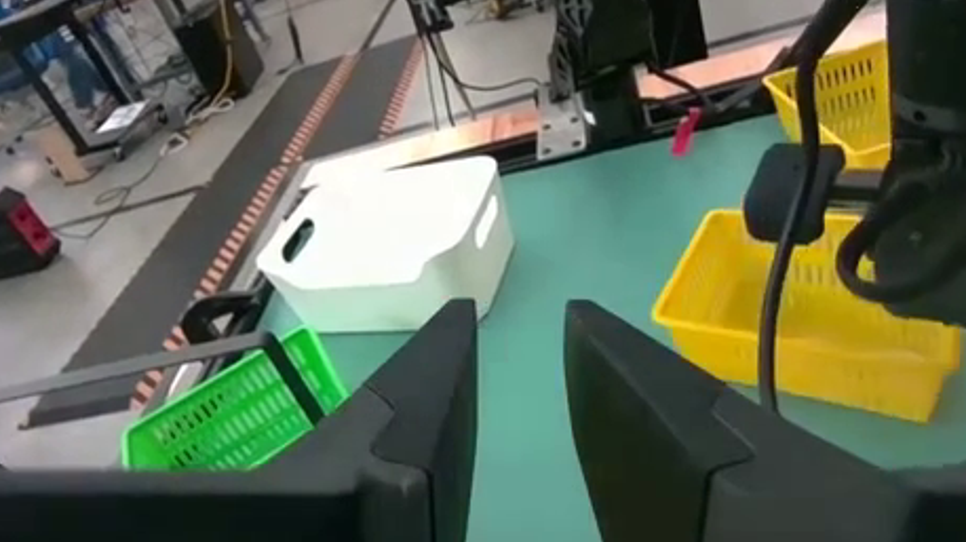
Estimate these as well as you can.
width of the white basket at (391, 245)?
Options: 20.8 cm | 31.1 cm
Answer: 20.8 cm
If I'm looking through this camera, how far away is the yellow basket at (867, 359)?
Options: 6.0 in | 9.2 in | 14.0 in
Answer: 14.0 in
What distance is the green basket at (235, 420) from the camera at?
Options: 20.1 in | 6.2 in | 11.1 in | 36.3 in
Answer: 20.1 in
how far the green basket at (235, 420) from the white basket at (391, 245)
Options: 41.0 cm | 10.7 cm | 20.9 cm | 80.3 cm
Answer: 20.9 cm
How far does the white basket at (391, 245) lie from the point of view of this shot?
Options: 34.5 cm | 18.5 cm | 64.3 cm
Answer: 64.3 cm
